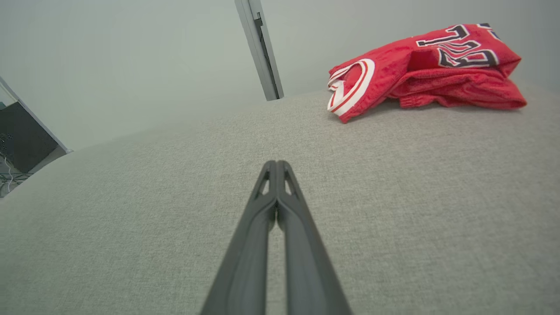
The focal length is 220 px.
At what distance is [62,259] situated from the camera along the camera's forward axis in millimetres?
225

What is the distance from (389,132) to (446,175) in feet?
0.261

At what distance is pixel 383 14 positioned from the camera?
57.8 centimetres

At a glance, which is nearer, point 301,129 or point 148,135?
point 301,129

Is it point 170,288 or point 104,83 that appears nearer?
point 170,288

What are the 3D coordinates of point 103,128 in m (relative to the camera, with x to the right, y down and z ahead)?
(-0.750, -0.106, 0.900)

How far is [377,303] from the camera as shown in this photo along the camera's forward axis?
0.445ft

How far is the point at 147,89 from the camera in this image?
76.7 centimetres

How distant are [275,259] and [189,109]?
75.8 cm

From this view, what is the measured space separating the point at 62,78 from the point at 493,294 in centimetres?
119.6

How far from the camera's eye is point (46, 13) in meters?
0.628

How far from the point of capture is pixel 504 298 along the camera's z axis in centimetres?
11.9

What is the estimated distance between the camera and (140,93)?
780 mm

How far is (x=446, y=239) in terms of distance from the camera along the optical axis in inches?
6.00

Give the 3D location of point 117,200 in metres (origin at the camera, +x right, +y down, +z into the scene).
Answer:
(-0.212, 0.062, 0.277)

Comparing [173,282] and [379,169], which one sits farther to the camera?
[379,169]

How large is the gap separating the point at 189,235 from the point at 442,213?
0.729 feet
